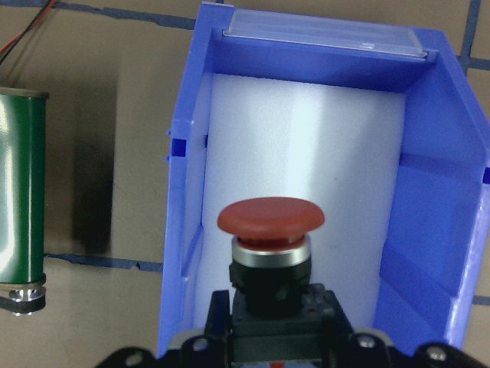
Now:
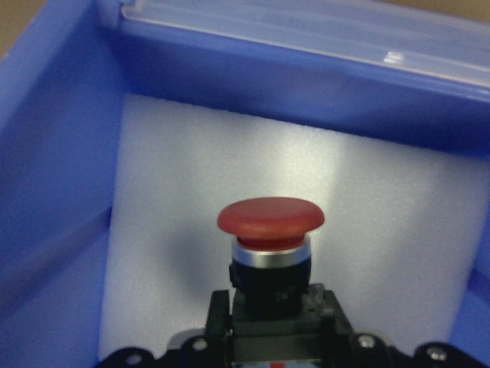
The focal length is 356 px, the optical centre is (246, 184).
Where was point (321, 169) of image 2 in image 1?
[313, 108]
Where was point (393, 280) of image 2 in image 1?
[356, 167]
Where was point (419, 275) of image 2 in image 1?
[370, 164]
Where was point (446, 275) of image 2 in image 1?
[385, 163]
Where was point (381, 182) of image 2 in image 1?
[345, 113]
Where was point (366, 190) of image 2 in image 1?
[338, 118]
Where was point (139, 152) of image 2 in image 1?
[218, 105]
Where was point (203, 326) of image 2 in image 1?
on the gripper
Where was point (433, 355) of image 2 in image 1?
on the gripper
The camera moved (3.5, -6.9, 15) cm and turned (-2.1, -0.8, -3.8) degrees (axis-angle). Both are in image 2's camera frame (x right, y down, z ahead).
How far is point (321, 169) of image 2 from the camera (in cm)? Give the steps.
Match in image 1: (313, 108)
Lens distortion: small
Corrected for the turn = (313, 108) rotated by (2.1, 0.8, 3.8) degrees = (324, 99)
Parallax in y = 99 - 169 = -70 px
Pixels from centre = 99 - 184 = -85 px
Depth = (focal length * move down - pixels from centre * move ahead) / parallax = (356 * (-6.9) - (-85) * 15) / (-70) = (-2456.4 - (-1275)) / (-70) = -1181.4 / (-70) = 16.9 cm
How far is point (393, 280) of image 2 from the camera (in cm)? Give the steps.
Match in image 1: (356, 167)
Lens distortion: small
Corrected for the turn = (356, 167) rotated by (2.1, 0.8, 3.8) degrees = (363, 161)
Parallax in y = 161 - 280 = -119 px
Pixels from centre = 161 - 184 = -23 px
Depth = (focal length * move down - pixels from centre * move ahead) / parallax = (356 * (-6.9) - (-23) * 15) / (-119) = (-2456.4 - (-345)) / (-119) = -2111.4 / (-119) = 17.7 cm
